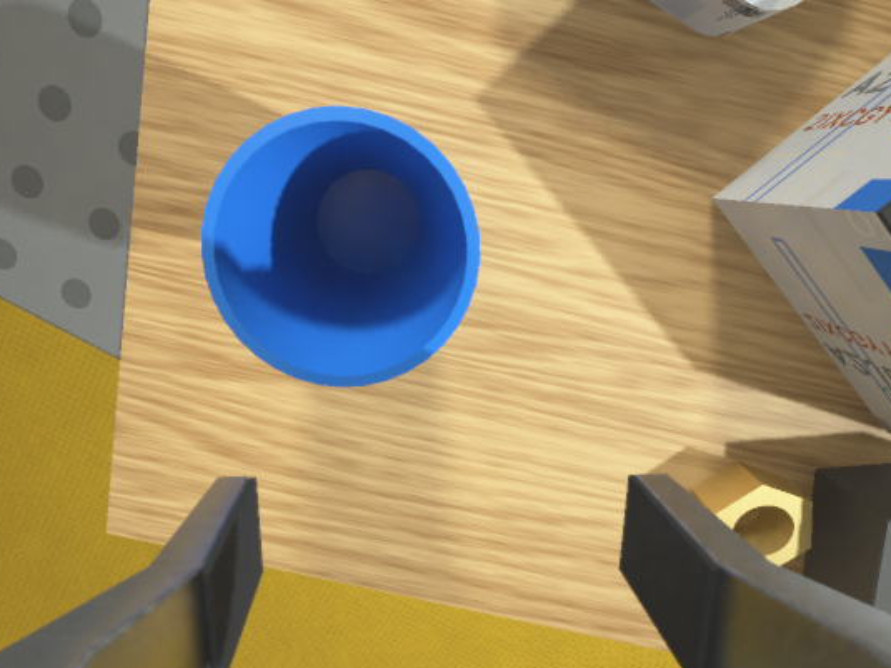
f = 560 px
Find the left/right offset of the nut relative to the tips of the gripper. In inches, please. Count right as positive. 6.1
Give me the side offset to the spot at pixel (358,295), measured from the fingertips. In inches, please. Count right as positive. -0.8
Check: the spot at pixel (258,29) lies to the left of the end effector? yes
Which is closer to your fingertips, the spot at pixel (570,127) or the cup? cup
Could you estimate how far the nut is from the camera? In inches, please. 9.6
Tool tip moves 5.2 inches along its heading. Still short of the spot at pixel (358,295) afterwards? no
